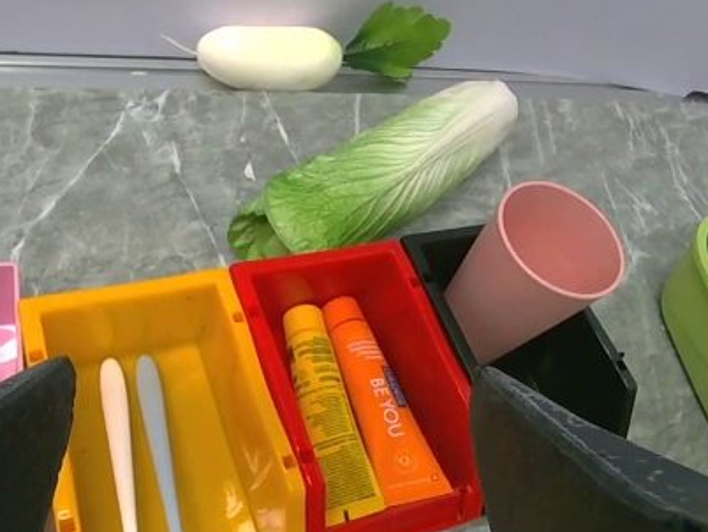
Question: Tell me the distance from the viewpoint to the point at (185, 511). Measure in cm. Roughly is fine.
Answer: Close to 40 centimeters.

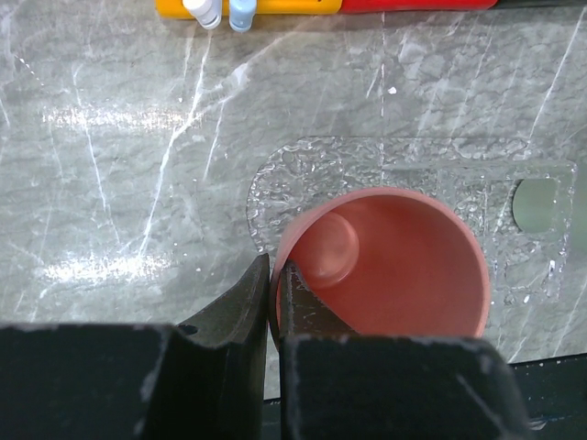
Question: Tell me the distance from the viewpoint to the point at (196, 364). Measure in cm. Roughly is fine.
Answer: Close to 4 centimeters.

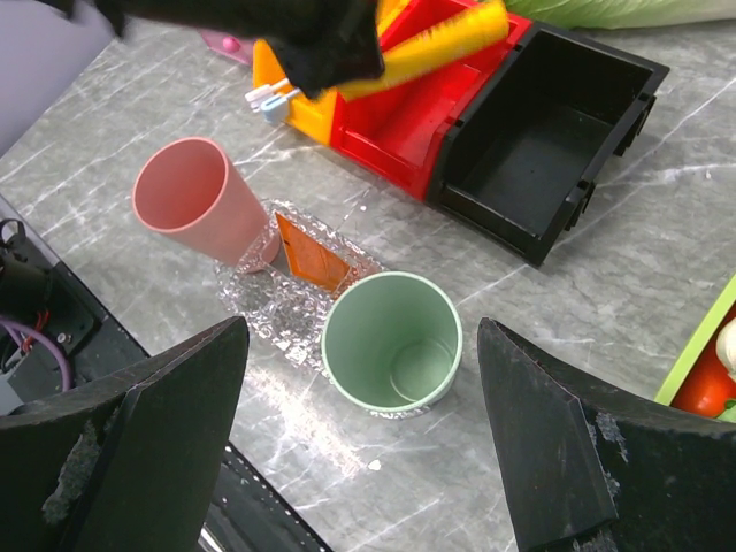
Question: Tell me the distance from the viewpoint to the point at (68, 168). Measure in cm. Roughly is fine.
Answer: Close to 59 centimeters.

